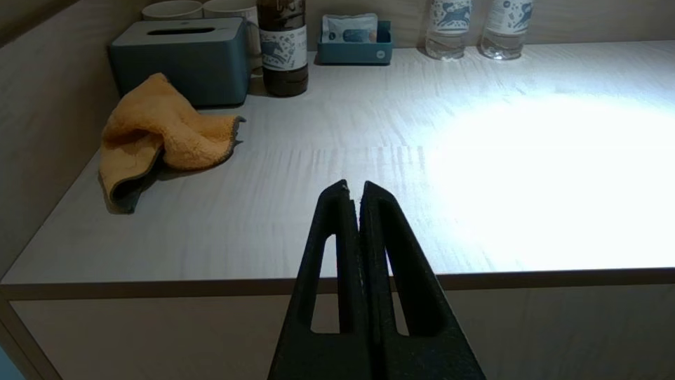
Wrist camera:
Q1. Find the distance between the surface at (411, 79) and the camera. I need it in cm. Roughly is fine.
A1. 69

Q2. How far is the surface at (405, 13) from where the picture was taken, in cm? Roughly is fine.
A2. 76

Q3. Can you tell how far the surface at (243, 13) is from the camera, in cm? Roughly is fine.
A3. 66

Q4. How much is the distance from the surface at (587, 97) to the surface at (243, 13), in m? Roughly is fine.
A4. 0.49

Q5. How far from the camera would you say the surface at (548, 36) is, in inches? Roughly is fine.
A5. 31

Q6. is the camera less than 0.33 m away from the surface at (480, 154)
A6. no

